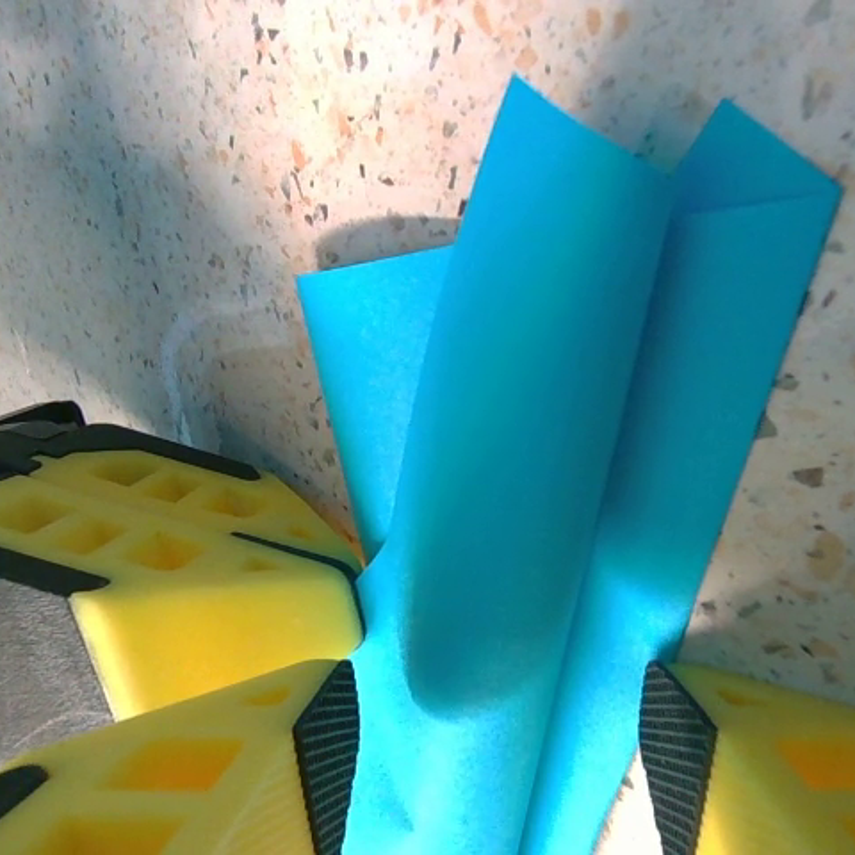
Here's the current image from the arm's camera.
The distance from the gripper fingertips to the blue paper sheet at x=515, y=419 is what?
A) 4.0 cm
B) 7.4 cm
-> A
